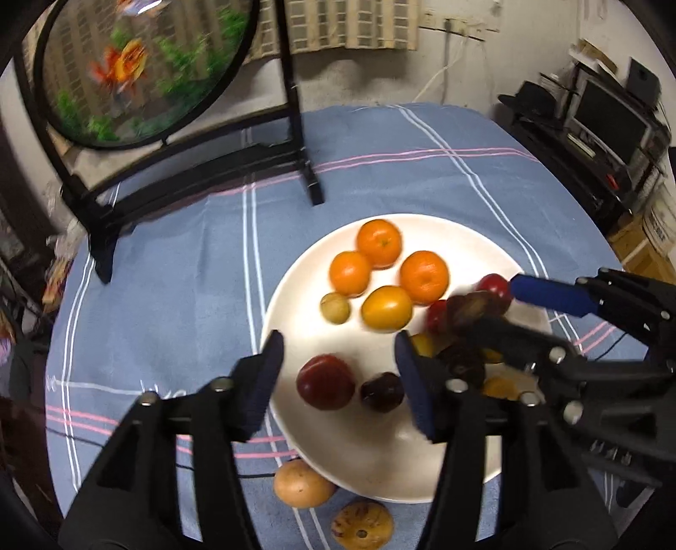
[request] Quick one: the surface at [423, 139] nearer the lens than the surface at [311, 190]? Answer in JSON.
[reply] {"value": false}
[request] closer one? the surface at [415, 360] / the surface at [156, 269]
Answer in JSON.
[reply] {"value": "surface at [415, 360]"}
[request] The surface at [380, 354] and the surface at [445, 416]: which is further from the camera? Answer in JSON.
[reply] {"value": "surface at [380, 354]"}
[request] For this image, determine the depth of the surface at [376, 106]. Give it in inches. Answer in JSON.
[reply] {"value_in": 18}
